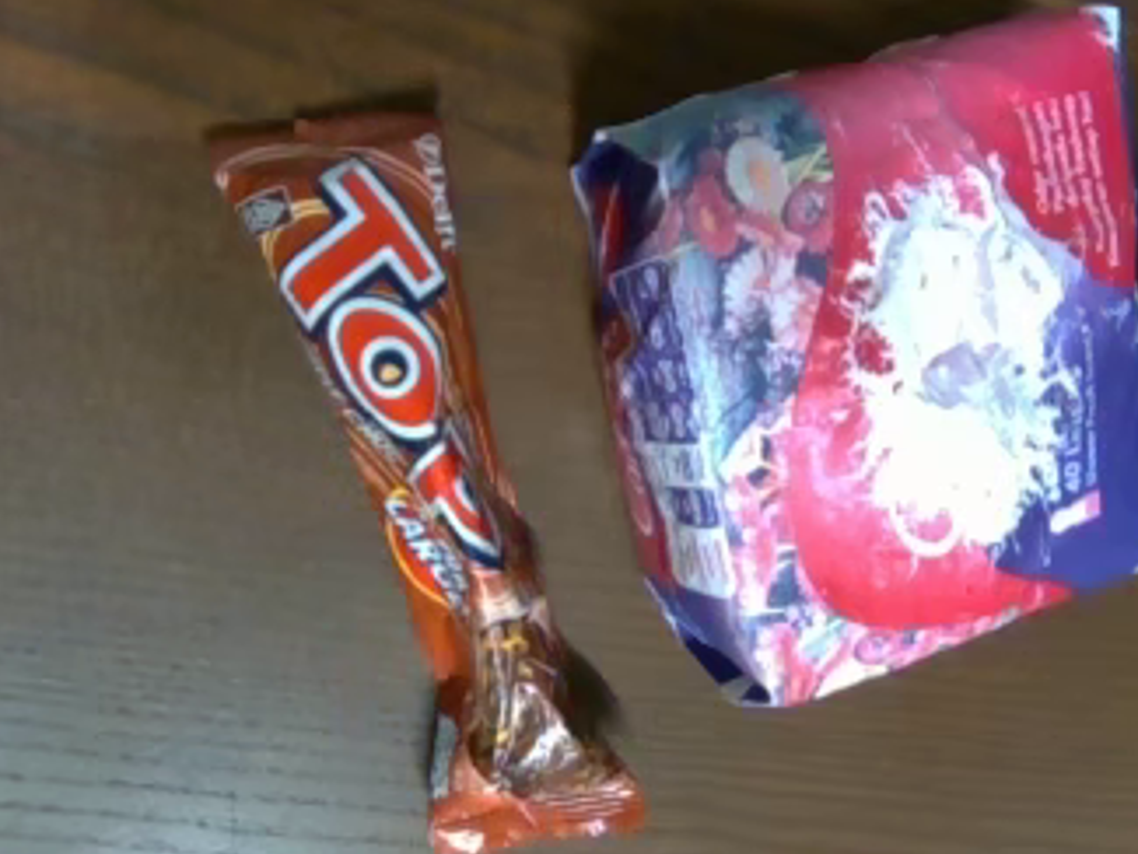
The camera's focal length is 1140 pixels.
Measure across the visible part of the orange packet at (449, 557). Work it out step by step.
True span ~ 17.0 cm
Opposite edges: (317, 119), (533, 836)
Span in the image = sqrt((533 - 317)**2 + (836 - 119)**2) = 749 px
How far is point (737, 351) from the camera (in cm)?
22.9
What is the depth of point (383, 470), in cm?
24.6
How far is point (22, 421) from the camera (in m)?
0.245
